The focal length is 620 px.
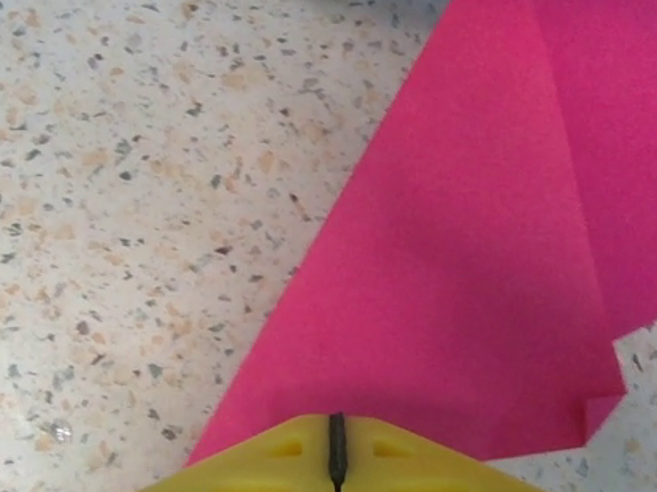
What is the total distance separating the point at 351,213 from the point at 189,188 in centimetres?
3.6

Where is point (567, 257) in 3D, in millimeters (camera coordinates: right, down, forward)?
(52, 3, 134)

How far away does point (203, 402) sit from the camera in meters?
0.126

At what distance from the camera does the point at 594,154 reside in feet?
0.469

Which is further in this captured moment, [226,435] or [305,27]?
[305,27]

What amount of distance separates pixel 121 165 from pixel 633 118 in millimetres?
118

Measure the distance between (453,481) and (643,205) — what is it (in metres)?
0.101

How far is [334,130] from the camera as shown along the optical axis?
144 mm

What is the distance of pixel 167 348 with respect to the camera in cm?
12.7

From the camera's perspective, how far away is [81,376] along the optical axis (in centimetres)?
12.3

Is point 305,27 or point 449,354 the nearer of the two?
point 449,354

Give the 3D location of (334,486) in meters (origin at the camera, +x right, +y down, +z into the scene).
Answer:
(0.001, 0.026, 0.069)

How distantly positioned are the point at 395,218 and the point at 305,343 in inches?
1.22

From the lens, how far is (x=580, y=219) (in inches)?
5.30

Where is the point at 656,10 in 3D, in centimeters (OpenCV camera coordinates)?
(8.1, -5.9, 15.1)

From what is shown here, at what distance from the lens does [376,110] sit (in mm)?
148

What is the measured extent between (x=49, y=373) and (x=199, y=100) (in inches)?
2.56

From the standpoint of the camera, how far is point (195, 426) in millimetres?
125

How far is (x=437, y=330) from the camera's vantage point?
0.418ft

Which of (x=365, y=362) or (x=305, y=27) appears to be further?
(x=305, y=27)

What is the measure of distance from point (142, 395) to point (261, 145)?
0.059 m
